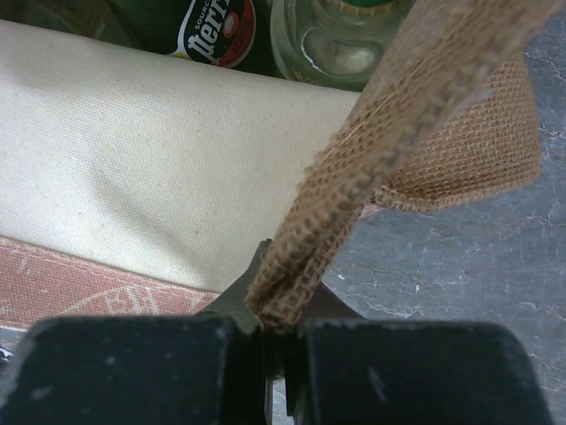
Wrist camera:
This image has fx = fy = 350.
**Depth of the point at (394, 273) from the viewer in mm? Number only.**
271

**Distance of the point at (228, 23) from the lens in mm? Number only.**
137

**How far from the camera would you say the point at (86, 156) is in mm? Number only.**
121

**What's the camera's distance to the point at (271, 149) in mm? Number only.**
127

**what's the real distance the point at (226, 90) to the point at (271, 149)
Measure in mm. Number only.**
26

